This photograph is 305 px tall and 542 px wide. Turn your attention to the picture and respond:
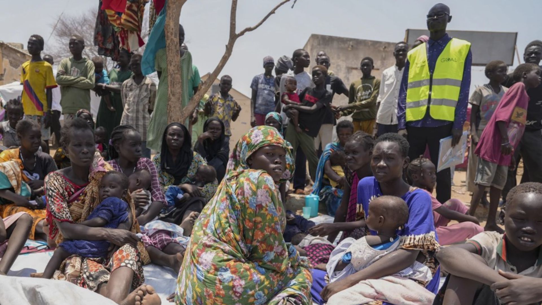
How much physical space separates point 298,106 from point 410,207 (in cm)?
404

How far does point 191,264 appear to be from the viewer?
2611 millimetres

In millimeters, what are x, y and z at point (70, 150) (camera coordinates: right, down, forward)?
(-1451, -13, 3547)

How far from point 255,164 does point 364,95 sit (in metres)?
5.00

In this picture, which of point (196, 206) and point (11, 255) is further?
point (196, 206)

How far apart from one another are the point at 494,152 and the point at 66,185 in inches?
171

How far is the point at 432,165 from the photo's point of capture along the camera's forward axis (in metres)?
4.55

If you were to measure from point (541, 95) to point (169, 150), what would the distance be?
14.3 ft

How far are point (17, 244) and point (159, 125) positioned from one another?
276 centimetres

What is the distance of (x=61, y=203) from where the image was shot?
338 cm

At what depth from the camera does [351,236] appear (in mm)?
3635

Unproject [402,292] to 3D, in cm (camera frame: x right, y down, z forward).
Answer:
(73, 78, 274)

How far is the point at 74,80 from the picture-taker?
7.46 meters

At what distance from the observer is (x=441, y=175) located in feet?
16.8

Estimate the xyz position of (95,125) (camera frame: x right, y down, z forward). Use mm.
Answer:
(-2847, -442, 7969)

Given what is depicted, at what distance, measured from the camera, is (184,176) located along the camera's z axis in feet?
17.0

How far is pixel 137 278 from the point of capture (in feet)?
10.8

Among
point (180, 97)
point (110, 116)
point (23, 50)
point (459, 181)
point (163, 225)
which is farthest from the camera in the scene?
point (23, 50)

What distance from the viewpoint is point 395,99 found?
6.64 m

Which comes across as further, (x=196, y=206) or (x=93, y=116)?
(x=93, y=116)

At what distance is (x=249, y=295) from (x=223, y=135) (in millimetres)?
3727

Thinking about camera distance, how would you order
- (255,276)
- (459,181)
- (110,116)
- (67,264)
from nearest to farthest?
(255,276)
(67,264)
(110,116)
(459,181)

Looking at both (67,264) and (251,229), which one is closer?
(251,229)
